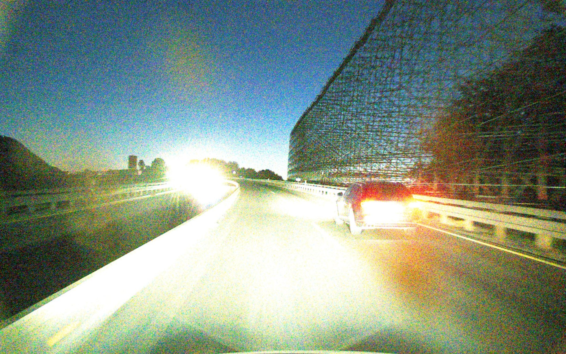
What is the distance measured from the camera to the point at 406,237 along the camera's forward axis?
12570 millimetres

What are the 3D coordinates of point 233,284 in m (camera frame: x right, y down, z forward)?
(-0.78, 1.51, 6.86)

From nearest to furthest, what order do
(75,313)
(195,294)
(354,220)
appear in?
1. (75,313)
2. (195,294)
3. (354,220)

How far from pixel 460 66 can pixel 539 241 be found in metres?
16.3

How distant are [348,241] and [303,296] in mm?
5557

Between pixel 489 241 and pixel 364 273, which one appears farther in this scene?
pixel 489 241

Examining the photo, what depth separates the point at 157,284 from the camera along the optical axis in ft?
22.2

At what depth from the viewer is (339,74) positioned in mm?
68638

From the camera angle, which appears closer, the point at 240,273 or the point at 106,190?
the point at 240,273

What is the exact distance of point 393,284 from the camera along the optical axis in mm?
7014

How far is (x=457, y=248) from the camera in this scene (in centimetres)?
1069

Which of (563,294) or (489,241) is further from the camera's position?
(489,241)

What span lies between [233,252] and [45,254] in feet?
12.0

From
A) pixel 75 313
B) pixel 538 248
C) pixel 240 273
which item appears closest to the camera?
pixel 75 313

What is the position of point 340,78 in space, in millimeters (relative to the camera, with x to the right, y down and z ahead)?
(6885, -11832, 61768)

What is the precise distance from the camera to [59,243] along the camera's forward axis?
10.7m

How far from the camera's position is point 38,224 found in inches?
588

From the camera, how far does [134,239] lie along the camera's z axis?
1152 cm

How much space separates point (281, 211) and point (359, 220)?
380 inches

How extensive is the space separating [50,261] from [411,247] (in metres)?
7.35

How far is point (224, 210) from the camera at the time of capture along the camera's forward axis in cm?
2002

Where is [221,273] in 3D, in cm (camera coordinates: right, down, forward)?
(-106, 152, 766)

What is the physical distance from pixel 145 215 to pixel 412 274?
44.2ft
